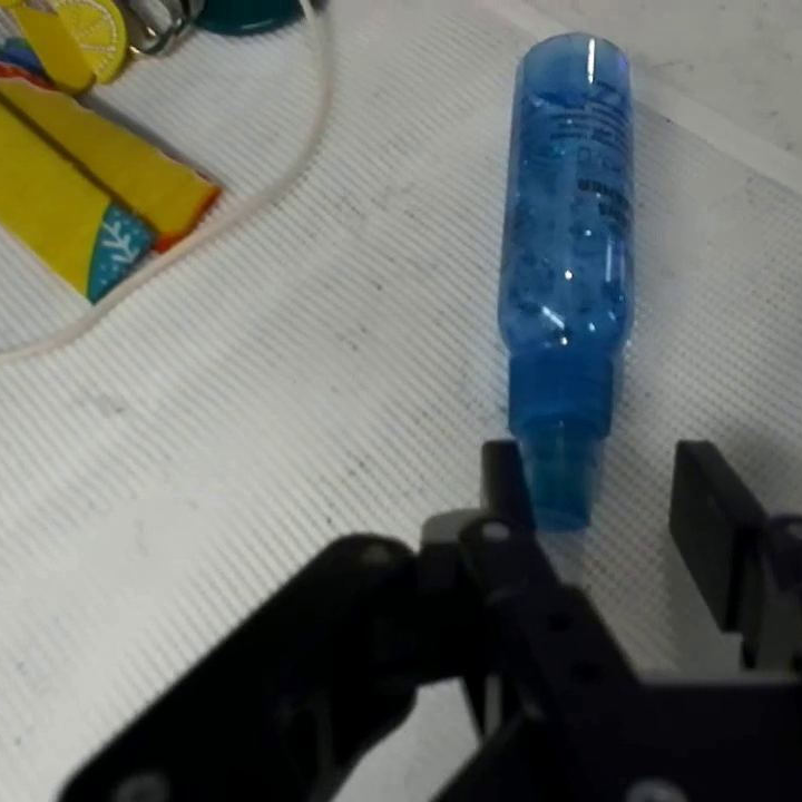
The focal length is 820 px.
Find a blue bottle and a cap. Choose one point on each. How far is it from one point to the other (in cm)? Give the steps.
Blue bottle: at (568, 222), depth ≈ 18.9 cm
Cap: at (561, 480), depth ≈ 17.2 cm
Offset in the image plane ≈ 5.8 cm
Depth offset = 18.9 − 17.2 = 1.7 cm
Total distance = √(offset in the image plane² + depth offset²) = √(5.8² + 1.7²) = 6.0 cm
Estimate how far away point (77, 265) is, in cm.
21.4
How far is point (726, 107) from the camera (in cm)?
22.8
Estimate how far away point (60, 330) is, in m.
0.210
